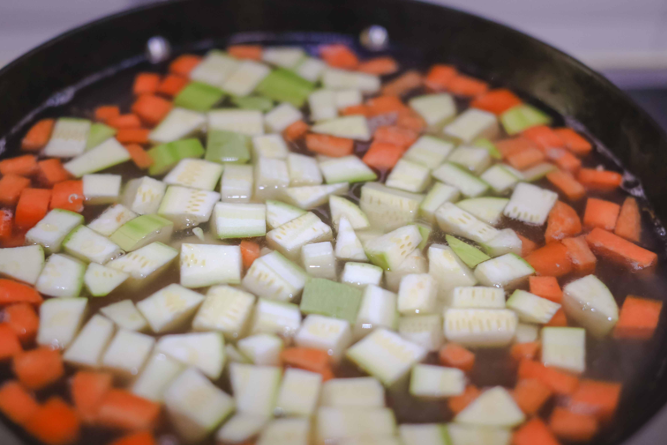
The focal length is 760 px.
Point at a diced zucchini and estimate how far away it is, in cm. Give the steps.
Position in the image: (386, 355)
Edges: (346, 350), (422, 359)
Apparent span = sqrt((422 - 346)^2 + (359 - 350)^2) = 77 px
Physical span: about 2.7 cm
Distance = focal length * physical span / apparent span = 760 * 2.7 / 77 = 26.6 cm
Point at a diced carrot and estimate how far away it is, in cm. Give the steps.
Position in the image: (619, 250)
Edges: (587, 237), (655, 263)
Apparent span = sqrt((655 - 587)^2 + (263 - 237)^2) = 73 px
Physical span: about 2.9 cm
Distance = focal length * physical span / apparent span = 760 * 2.9 / 73 = 30.2 cm
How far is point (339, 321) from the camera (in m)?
0.28
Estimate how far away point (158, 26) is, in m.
0.39
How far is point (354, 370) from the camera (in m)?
0.27
